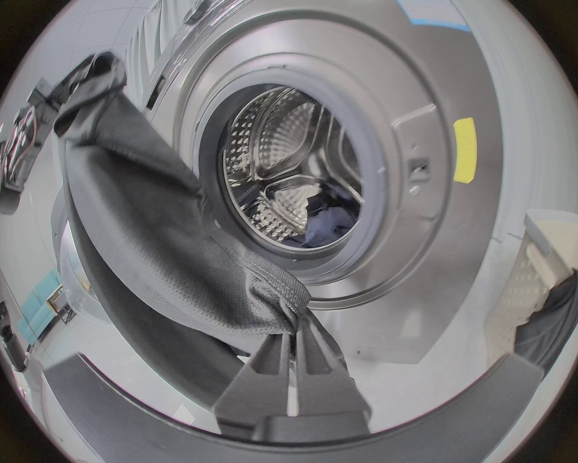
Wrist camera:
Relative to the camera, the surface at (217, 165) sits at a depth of 30 centimetres.
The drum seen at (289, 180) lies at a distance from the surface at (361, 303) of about 42 centimetres.
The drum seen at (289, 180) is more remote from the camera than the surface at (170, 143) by 26 centimetres.
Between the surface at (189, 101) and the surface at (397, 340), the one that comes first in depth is the surface at (189, 101).
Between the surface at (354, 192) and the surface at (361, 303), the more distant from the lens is the surface at (354, 192).
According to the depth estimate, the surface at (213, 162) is 28 centimetres from the camera.
